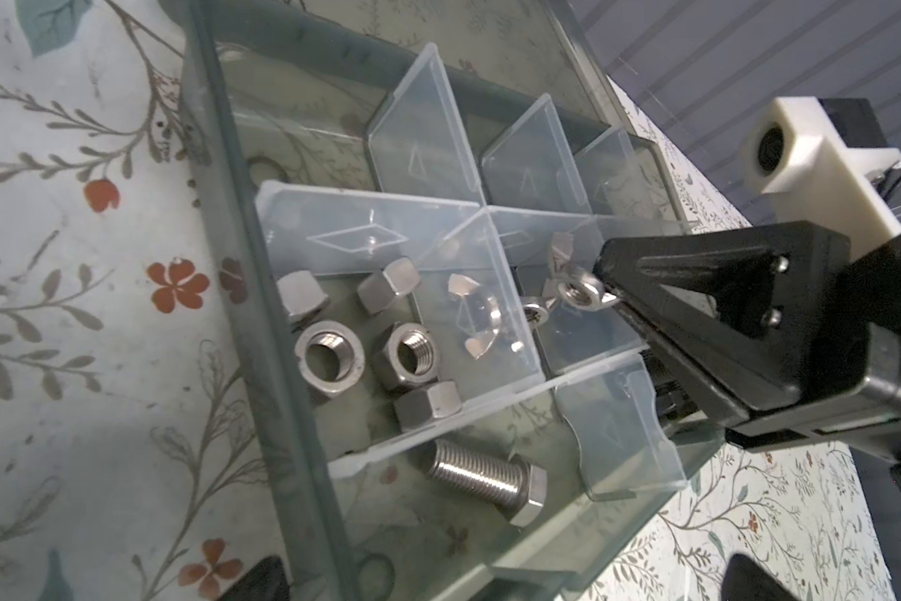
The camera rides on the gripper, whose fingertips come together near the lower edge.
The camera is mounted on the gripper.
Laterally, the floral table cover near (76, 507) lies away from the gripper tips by 0.105 meters to the left.
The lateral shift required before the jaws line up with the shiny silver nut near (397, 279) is 0.039 meters to the left.
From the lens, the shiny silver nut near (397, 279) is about 0.160 meters away.
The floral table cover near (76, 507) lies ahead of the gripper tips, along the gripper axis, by 0.015 meters.
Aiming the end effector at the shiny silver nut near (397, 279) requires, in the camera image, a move up.
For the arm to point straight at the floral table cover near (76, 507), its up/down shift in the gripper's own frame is 0.003 meters up.
